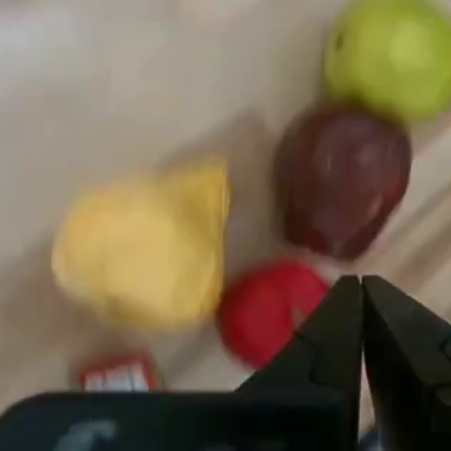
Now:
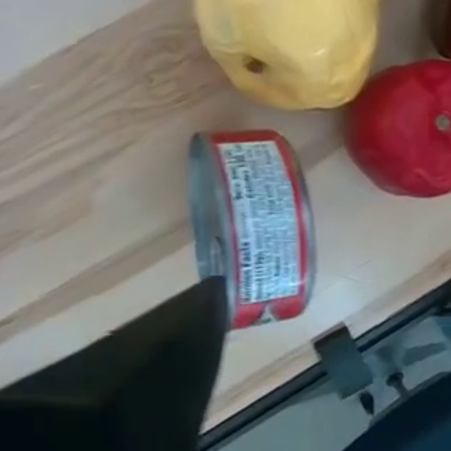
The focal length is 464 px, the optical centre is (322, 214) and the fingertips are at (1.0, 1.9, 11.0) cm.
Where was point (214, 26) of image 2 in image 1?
[70, 281]
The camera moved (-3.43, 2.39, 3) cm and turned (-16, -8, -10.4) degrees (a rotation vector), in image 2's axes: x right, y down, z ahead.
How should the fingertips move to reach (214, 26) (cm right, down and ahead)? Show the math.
In image 1: (70, 281)
Lens distortion: small
Corrected for the turn = (70, 281) rotated by (16, 8, 10.4) degrees = (150, 112)
Parallax in y = 112 - 26 = 86 px
Pixels from centre = 112 - 214 = -102 px
Depth = (focal length * move down - pixels from centre * move ahead) / parallax = (464 * 2.39 - (-102) * 3) / 86 = (1108.96 - (-306)) / 86 = 1414.96 / 86 = 16.5 cm
Right of the camera = (x - centre x) * depth / focal length = (214 - 322) * 16.5 / 464 = -3.8 cm
Down from the camera = (y - centre y) * depth / focal length = (26 - 214) * 16.5 / 464 = -6.7 cm
Offset = (right, down, depth) - fingertips = (-3.8, -6.7, 16.5) - (1.0, 1.9, 11.0) = (-4.8, -8.6, 5.5) cm
Between the fingers? no
